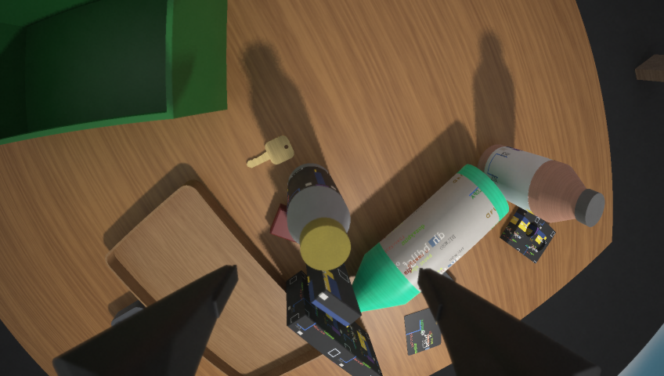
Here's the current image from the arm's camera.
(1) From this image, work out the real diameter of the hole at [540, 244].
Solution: 2 centimetres
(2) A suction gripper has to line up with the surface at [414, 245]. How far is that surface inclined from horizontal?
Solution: 48°
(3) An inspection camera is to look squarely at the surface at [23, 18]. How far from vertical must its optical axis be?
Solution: 90°
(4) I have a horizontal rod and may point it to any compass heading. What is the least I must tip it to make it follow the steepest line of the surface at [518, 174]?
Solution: 90°
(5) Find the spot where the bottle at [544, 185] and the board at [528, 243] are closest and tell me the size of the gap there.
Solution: 4 centimetres
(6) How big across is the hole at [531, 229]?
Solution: 2 centimetres
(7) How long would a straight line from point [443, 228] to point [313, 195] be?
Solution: 14 centimetres
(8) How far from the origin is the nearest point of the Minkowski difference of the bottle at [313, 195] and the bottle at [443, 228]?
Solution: 6 centimetres
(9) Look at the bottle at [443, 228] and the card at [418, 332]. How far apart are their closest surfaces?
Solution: 7 centimetres
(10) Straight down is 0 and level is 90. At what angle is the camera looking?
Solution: 18°
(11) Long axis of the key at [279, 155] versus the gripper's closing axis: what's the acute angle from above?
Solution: 24°
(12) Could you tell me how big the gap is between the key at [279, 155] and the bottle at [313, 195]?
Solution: 1 centimetre
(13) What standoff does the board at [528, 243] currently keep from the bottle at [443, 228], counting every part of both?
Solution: 6 centimetres
